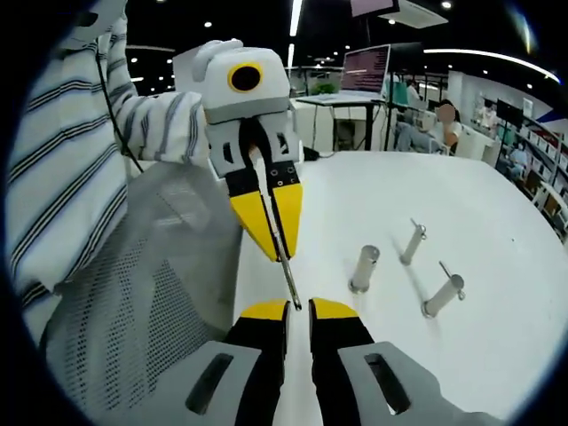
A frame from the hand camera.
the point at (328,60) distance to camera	3.83 meters
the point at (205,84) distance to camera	0.11 meters
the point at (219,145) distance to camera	0.14 meters
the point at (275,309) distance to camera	0.09 meters
